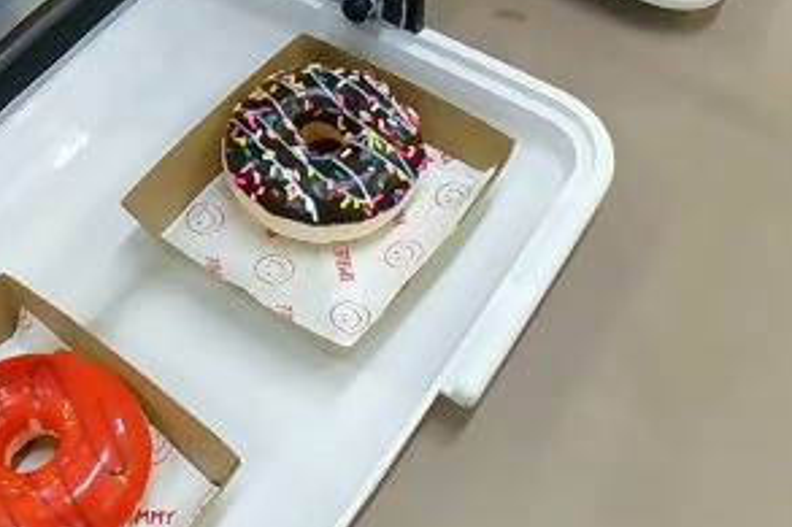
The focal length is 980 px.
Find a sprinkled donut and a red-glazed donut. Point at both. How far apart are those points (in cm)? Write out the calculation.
Sprinkled donut: at (325, 160), depth ≈ 44.3 cm
Red-glazed donut: at (41, 517), depth ≈ 35.8 cm
Gap across the image ≈ 18.3 cm
Depth gap = 44.3 - 35.8 = 8.5 cm
Distance = √(gap across the image² + depth gap²) = √(18.3² + 8.5²) = 20.2 cm
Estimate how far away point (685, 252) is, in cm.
46.4
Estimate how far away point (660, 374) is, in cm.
43.2
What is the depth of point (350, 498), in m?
0.395
